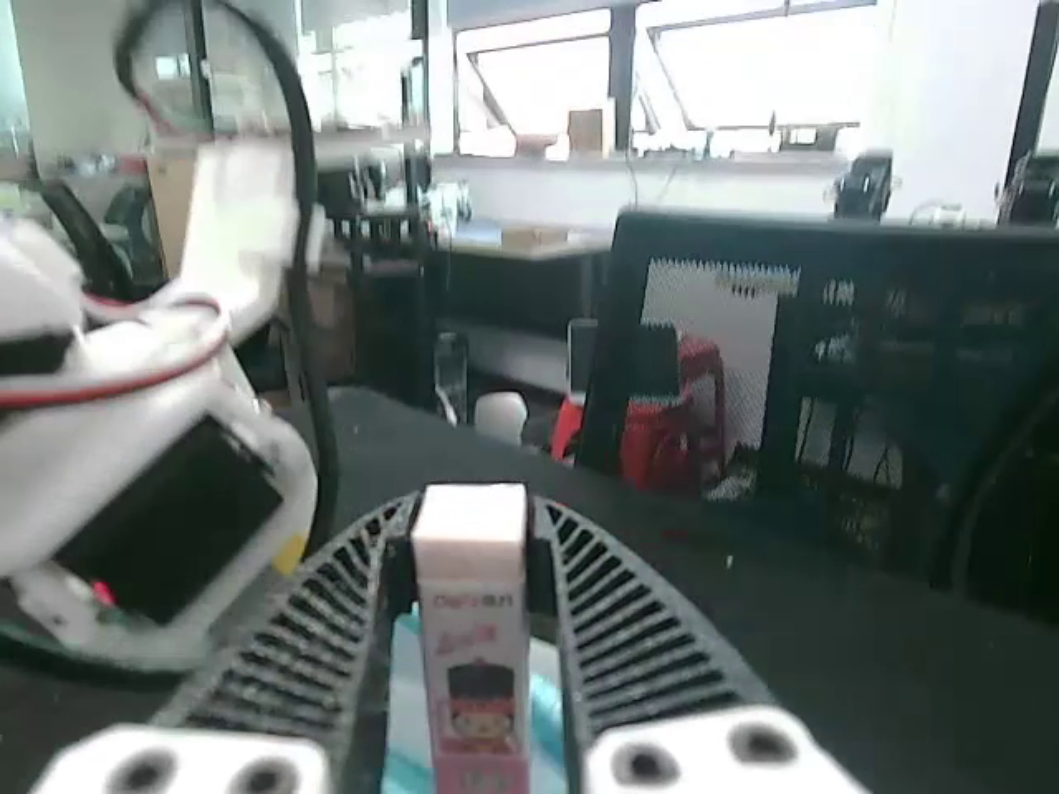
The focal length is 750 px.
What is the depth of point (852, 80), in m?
2.10
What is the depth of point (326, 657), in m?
0.09
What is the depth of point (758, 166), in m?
2.30
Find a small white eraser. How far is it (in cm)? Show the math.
Pixel: (472, 664)
Endpoints: (421, 638), (528, 638)
Size in pixels = 528 − 421 = 107 px
Real size ≈ 1.7 cm
Depth = focal length × real size / size in pixels = 750 × 1.7 / 107 = 11.9 cm
